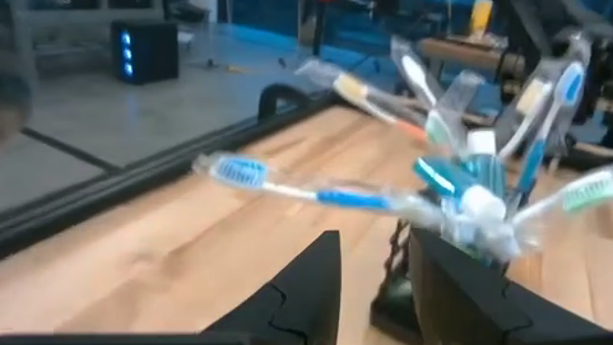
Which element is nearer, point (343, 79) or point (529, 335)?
point (529, 335)

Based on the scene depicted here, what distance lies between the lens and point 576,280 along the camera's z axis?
387 mm

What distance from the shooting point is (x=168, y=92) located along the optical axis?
358.8 centimetres

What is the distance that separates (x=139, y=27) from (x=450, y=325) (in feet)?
12.94

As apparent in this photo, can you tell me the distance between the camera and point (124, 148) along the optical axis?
8.394 ft

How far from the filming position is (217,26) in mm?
5434

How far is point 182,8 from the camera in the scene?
457.9 centimetres

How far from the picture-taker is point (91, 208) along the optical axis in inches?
16.34

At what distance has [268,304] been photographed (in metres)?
0.07

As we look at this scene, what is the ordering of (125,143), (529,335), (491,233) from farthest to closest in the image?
(125,143), (491,233), (529,335)

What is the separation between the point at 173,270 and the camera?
0.36m

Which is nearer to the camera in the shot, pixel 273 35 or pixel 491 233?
pixel 491 233

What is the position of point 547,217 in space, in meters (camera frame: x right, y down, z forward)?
(0.151, 0.028, 0.245)

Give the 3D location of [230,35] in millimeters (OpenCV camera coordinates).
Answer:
(-991, -1807, 5476)

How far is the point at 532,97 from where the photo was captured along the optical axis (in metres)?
0.32

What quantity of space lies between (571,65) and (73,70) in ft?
14.06

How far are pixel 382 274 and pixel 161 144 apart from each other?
250.3cm

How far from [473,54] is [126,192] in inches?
70.63

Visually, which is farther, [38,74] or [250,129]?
[38,74]

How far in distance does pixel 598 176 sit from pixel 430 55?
185.8 centimetres

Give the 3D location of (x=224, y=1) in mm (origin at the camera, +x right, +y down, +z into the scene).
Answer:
(-1023, -2167, 5282)

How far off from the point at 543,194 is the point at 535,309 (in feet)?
1.89

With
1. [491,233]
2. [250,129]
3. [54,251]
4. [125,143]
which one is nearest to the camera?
[491,233]
